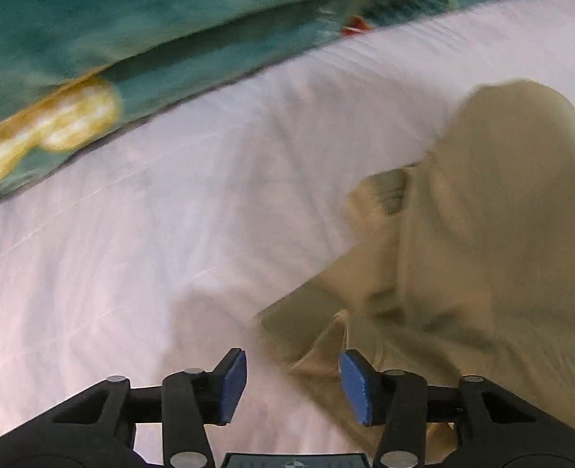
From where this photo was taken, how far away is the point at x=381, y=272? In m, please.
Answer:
0.226
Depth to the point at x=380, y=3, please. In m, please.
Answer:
0.357
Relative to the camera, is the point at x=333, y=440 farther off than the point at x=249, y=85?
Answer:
no
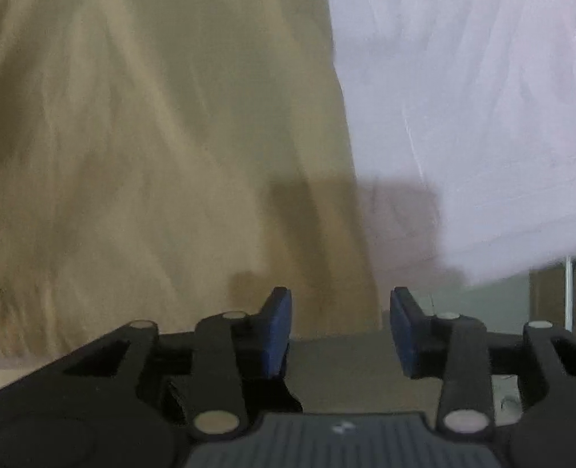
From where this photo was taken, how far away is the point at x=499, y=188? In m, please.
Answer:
0.203
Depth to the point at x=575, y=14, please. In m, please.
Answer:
0.195
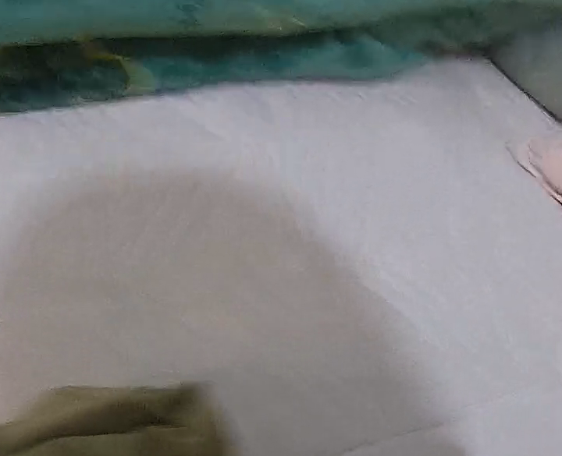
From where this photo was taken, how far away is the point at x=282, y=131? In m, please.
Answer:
0.538
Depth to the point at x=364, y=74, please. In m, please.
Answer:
0.658
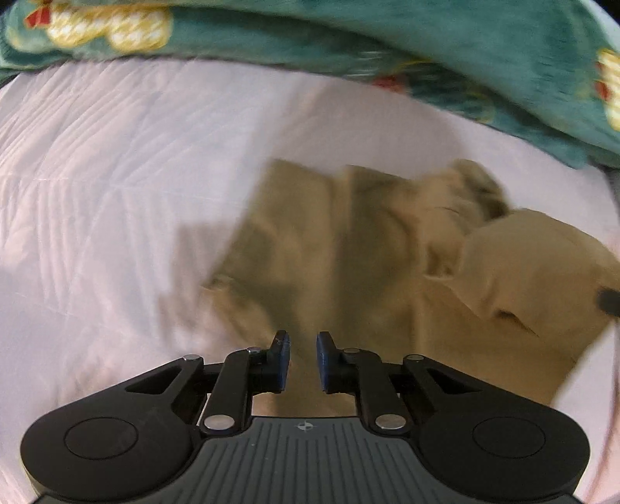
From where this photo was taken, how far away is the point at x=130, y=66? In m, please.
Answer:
0.262
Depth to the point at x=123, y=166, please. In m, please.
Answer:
0.235
